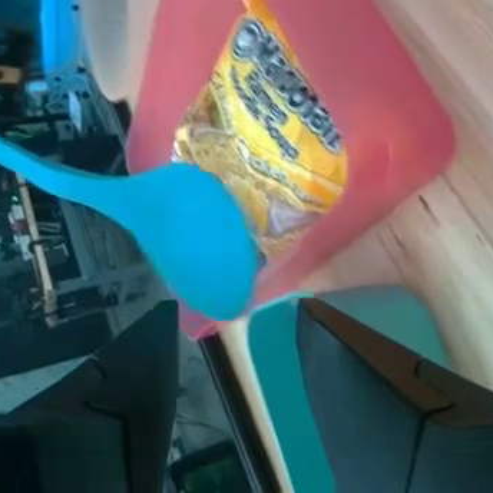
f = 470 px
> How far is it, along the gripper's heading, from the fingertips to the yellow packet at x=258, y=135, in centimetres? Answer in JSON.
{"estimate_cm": 16.9}
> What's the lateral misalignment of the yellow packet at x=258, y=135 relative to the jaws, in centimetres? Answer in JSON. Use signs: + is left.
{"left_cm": -2.1}
